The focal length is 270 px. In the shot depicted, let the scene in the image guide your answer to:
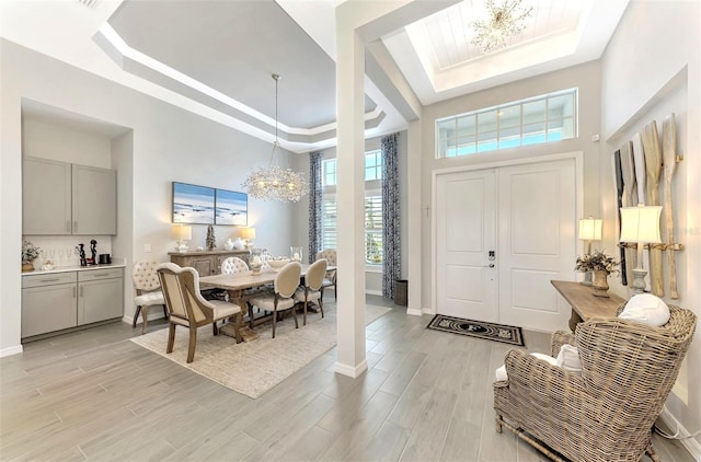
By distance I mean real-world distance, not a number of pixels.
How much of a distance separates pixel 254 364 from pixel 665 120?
13.3 feet

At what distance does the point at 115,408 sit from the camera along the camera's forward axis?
6.80ft

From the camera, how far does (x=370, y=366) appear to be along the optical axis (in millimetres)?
2721

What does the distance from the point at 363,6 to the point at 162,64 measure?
3316 millimetres

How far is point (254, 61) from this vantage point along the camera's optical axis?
12.6ft

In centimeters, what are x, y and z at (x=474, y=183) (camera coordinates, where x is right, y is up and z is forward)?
(192, 74, 411)

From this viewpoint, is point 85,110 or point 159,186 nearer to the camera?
point 85,110

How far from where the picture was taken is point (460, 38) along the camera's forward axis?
3.36 meters

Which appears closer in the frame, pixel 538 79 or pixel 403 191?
pixel 538 79

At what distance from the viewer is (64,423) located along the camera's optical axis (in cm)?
192

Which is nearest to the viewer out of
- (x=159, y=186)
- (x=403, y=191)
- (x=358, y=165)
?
(x=358, y=165)

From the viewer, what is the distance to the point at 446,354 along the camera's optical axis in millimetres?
2973

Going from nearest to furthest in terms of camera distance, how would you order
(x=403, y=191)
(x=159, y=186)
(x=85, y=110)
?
(x=85, y=110) < (x=159, y=186) < (x=403, y=191)

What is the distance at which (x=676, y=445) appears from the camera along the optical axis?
170 centimetres

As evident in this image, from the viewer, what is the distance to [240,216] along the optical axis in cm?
568

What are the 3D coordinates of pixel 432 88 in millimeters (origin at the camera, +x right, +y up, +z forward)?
(1211, 2121, 3947)

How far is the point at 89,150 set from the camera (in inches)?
164

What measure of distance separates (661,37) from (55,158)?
6.86 metres

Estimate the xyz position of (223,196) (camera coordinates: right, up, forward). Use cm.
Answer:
(-254, 69, 534)

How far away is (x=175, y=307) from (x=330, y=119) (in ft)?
15.5

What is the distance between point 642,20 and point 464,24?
1.56 meters

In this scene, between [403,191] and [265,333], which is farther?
[403,191]

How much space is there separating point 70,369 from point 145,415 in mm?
1412
